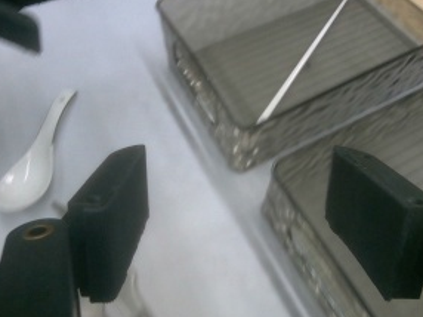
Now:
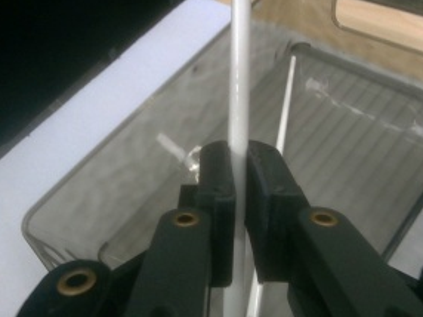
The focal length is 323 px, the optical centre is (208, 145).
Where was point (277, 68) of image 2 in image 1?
[332, 1]
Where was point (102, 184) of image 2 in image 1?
[201, 10]
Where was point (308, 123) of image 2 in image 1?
[338, 39]
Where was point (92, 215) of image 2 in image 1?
[184, 29]
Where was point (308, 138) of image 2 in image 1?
[334, 47]
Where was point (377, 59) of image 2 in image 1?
[401, 18]
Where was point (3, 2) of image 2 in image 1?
out of view
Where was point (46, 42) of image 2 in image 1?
out of view
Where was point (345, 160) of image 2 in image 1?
[351, 67]
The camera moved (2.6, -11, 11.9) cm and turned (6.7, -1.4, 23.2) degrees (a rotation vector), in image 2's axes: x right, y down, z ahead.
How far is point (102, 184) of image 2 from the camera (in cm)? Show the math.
Match in image 1: (201, 10)
Lens distortion: small
With the camera's turn undone = (201, 10) rotated by (-6.7, 1.4, -23.2) degrees = (166, 63)
Parallax in y = 63 - 184 = -121 px
Pixels from centre = 63 - 145 = -82 px
Depth = (focal length * move down - pixels from centre * move ahead) / parallax = (323 * (-11) - (-82) * 11.9) / (-121) = (-3553 - (-975.8)) / (-121) = -2577.2 / (-121) = 21.3 cm
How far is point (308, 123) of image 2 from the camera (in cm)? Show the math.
Match in image 1: (338, 39)
Lens distortion: small
With the camera's turn undone = (338, 39) rotated by (-6.7, 1.4, -23.2) degrees = (298, 36)
Parallax in y = 36 - 123 = -87 px
Pixels from centre = 36 - 145 = -109 px
Depth = (focal length * move down - pixels from centre * move ahead) / parallax = (323 * (-11) - (-109) * 11.9) / (-87) = (-3553 - (-1297.1)) / (-87) = -2255.9 / (-87) = 25.9 cm
